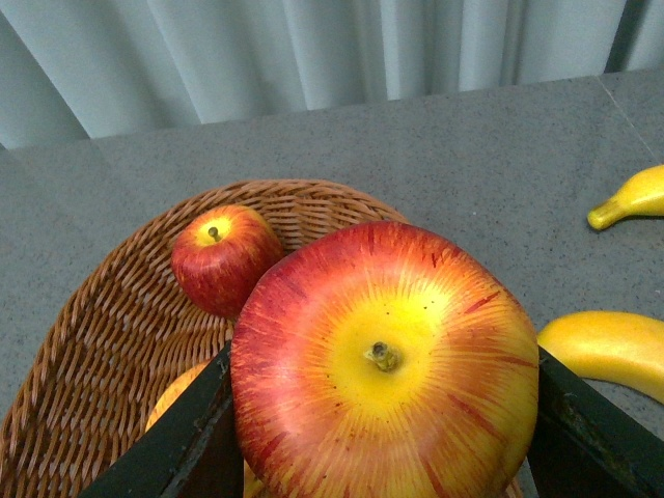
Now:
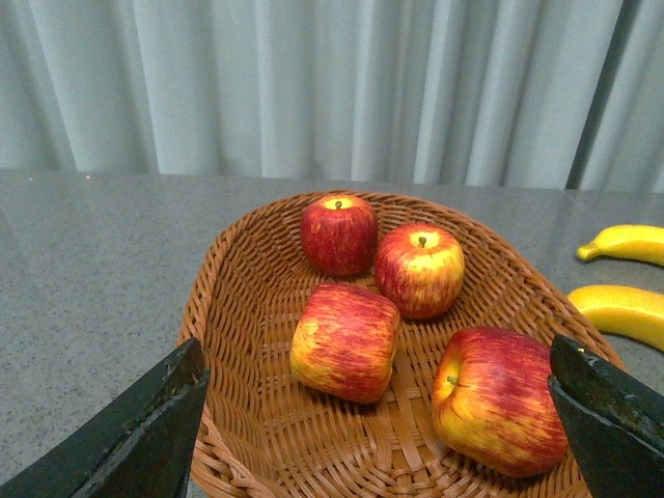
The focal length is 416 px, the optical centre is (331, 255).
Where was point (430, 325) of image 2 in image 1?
hidden
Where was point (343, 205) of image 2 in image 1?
[220, 234]
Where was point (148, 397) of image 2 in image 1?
on the gripper
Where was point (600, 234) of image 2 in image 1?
[627, 184]
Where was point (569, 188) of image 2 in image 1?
[609, 71]
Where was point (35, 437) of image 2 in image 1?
out of view
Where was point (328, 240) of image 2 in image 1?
[198, 293]
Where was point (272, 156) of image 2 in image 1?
[202, 96]
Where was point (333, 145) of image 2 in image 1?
[279, 64]
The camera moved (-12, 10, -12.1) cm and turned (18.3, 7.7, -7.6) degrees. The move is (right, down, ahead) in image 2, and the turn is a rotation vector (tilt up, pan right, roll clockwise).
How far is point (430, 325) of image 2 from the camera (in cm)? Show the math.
Match in image 1: hidden, so can't triangulate
Depth ≈ 32.8 cm
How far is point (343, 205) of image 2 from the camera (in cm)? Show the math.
Match in image 1: (220, 234)
Lens distortion: small
Corrected for the turn = (220, 234) rotated by (-18.3, -7.7, 7.6) degrees = (148, 352)
Disparity in x = 148 - 343 = -195 px
Pixels from centre = 148 - 331 = -183 px
Depth = (focal length × move right - pixels from centre × move ahead) / disparity = (416 × (-12) - (-183) × (-12.1)) / (-195) = (-4992 - 2214.3) / (-195) = -7206.3 / (-195) = 37.0 cm
